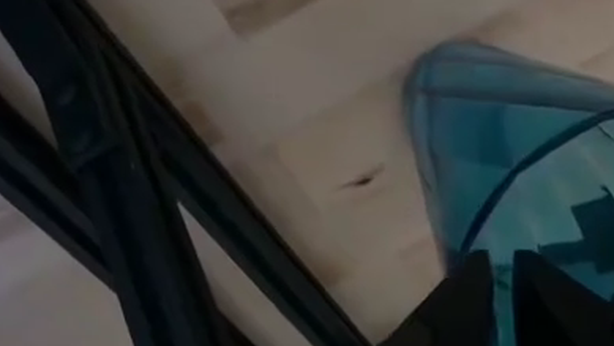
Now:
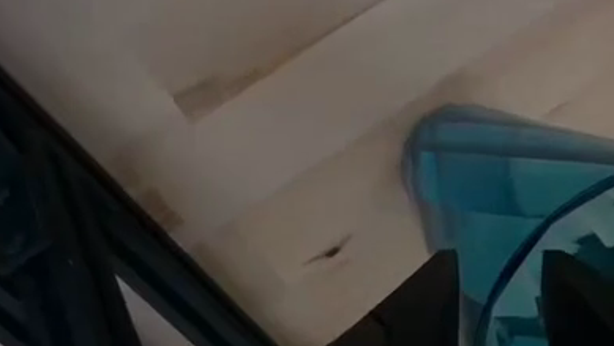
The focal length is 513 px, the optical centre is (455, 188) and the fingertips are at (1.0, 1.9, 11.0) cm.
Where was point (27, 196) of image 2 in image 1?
[91, 95]
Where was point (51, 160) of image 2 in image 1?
[107, 64]
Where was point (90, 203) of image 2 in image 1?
[141, 110]
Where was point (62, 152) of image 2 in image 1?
[116, 58]
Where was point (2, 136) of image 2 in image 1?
[65, 35]
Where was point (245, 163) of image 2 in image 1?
[288, 86]
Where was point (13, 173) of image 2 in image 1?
[76, 70]
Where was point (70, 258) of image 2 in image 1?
[132, 162]
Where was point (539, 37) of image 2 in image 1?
out of view
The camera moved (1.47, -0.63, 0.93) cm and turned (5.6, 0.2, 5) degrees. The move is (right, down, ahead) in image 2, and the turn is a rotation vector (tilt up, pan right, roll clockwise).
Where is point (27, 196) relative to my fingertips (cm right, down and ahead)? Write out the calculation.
Match in image 1: (91, 95)
Lens distortion: small
With the camera's turn undone = (91, 95) rotated by (-5.6, -0.2, -5) degrees = (87, 178)
Disparity in x = 87 - 27 = 60 px
Pixels from centre = 87 - 455 = -368 px
Depth = (focal length · move right - pixels from centre · move ahead) / disparity = (513 · 1.47 - (-368) · 0.93) / 60 = (754.11 - (-342.24)) / 60 = 1096.35 / 60 = 18.3 cm
Right of the camera ≈ -15.5 cm
Down from the camera ≈ 0.3 cm
From the fingertips = (right, down, depth) - fingertips = (-15.5, 0.3, 18.3) - (1.0, 1.9, 11.0) = (-16.5, -1.6, 7.3) cm
Is that point where the fingertips would close? no
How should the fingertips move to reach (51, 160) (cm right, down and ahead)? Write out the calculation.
Match in image 1: (107, 64)
Lens distortion: small
With the camera's turn undone = (107, 64) rotated by (-5.6, -0.2, -5) degrees = (103, 146)
Disparity in x = 103 - 51 = 52 px
Pixels from centre = 103 - 455 = -352 px
Depth = (focal length · move right - pixels from centre · move ahead) / disparity = (513 · 1.47 - (-352) · 0.93) / 52 = (754.11 - (-327.36)) / 52 = 1081.47 / 52 = 20.8 cm
Right of the camera ≈ -16.6 cm
Down from the camera ≈ -1.1 cm
From the fingertips = (right, down, depth) - fingertips = (-16.6, -1.1, 20.8) - (1.0, 1.9, 11.0) = (-17.6, -3.0, 9.8) cm
Is that point where the fingertips would close? no
